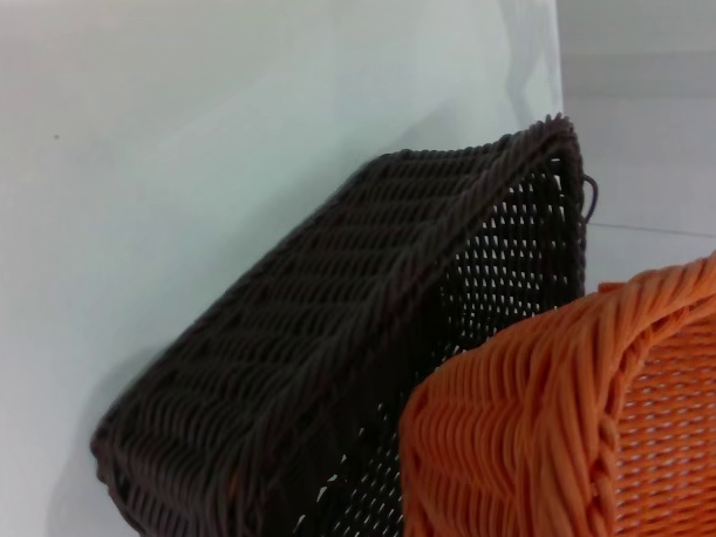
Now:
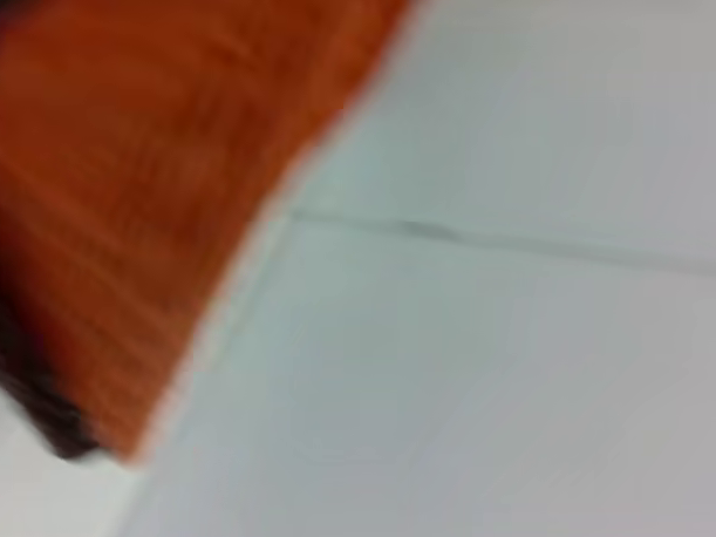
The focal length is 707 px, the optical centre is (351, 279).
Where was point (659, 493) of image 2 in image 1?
out of view
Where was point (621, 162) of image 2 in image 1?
out of view
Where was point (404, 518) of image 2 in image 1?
out of view
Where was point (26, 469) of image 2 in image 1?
out of view
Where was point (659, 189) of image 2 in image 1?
out of view
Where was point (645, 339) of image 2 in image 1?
out of view
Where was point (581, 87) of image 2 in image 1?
out of view
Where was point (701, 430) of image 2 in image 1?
out of view
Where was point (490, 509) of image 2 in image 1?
out of view
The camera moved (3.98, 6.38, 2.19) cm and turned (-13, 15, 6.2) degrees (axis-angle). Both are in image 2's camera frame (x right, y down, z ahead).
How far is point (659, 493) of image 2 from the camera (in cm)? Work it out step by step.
Match in image 1: out of view, so can't triangulate
Estimated depth ≈ 44.8 cm
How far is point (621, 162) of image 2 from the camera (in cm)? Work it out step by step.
Match in image 1: out of view, so can't triangulate
Estimated depth ≈ 62.0 cm
